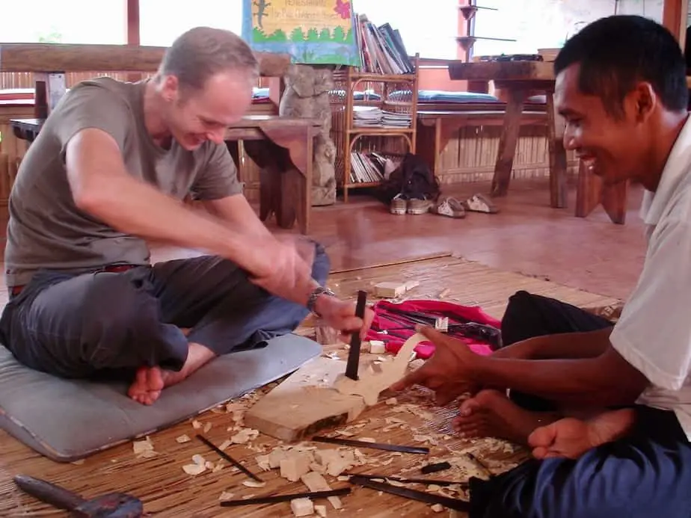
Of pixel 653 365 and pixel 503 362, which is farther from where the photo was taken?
pixel 503 362

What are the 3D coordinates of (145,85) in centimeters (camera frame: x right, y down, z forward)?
(-48, -42, 187)

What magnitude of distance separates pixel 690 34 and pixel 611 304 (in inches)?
187

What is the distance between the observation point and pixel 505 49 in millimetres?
7547

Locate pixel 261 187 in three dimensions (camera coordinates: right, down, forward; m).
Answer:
(-0.49, -0.42, 4.57)

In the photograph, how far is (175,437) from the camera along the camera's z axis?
5.71ft

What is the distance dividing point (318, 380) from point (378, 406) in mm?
174

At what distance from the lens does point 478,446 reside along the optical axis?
174 cm

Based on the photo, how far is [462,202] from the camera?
17.8 ft

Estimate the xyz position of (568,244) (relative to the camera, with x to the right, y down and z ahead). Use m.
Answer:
(1.16, -0.07, 4.07)

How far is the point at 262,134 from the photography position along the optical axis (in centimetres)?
387

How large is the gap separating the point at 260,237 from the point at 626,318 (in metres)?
0.76

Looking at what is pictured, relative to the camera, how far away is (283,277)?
171cm

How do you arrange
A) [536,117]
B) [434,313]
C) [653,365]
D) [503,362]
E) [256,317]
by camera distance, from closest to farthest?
1. [653,365]
2. [503,362]
3. [256,317]
4. [434,313]
5. [536,117]

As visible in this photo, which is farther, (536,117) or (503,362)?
(536,117)

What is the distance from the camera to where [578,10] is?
750 centimetres

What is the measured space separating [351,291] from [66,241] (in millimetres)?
1334

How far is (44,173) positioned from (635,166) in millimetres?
1286

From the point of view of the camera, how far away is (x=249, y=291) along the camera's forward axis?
79.4 inches

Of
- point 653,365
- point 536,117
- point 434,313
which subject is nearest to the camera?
point 653,365

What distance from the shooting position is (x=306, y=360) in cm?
216

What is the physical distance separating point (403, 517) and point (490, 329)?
1.05 metres

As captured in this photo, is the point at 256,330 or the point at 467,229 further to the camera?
the point at 467,229
